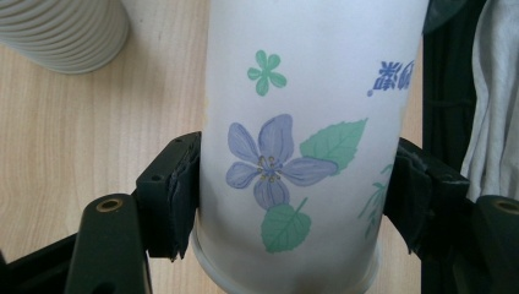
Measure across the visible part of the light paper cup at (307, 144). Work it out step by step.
True size ≈ 5.2 cm
Edges: (204, 136), (394, 151)
Apparent size = sqrt((394 - 204)^2 + (151 - 136)^2) = 191 px
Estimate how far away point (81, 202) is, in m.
0.176
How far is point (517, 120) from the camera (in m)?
0.185
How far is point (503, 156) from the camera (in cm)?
19.0
